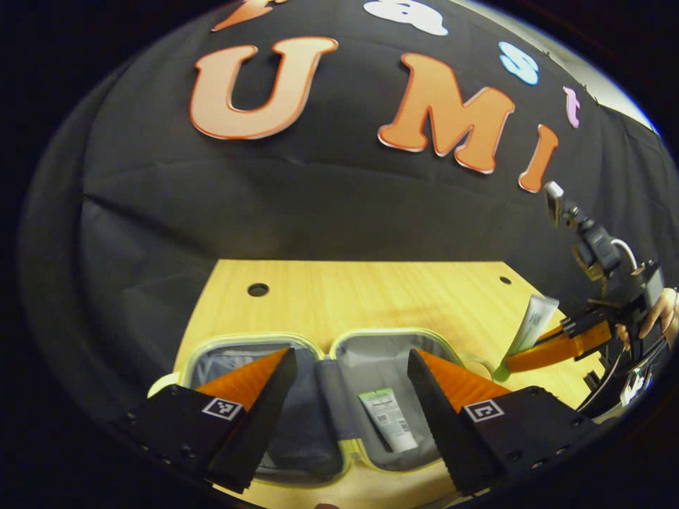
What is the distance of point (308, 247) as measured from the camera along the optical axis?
0.626m

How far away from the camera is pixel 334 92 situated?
13.73 inches

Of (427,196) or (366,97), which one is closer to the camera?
(366,97)

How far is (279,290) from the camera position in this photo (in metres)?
0.559

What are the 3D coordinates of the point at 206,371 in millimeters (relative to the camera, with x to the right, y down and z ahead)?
(-216, 207, 267)

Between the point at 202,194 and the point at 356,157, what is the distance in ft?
1.271

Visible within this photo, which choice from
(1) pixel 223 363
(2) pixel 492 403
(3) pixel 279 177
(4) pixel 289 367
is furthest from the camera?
(3) pixel 279 177

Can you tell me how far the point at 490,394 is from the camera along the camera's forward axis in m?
0.072

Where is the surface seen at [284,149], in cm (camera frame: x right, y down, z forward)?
(-12.2, -25.8, 43.4)

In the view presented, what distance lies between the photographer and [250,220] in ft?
1.795

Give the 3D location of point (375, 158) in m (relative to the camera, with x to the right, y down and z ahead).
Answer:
(0.079, -0.248, 0.464)

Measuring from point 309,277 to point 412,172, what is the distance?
41.9 cm

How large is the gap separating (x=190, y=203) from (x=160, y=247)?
20.0 cm

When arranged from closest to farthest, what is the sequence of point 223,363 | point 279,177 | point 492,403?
1. point 492,403
2. point 223,363
3. point 279,177

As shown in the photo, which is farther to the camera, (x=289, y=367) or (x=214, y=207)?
(x=214, y=207)

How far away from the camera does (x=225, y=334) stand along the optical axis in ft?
1.261

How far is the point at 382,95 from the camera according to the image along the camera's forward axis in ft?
1.177

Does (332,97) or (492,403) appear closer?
(492,403)

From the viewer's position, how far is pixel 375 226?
23.41 inches

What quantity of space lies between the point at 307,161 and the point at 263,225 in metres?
0.218

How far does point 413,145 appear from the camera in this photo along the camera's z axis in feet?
1.439

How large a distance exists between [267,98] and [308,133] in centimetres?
13.4

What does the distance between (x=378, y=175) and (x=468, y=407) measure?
519 millimetres
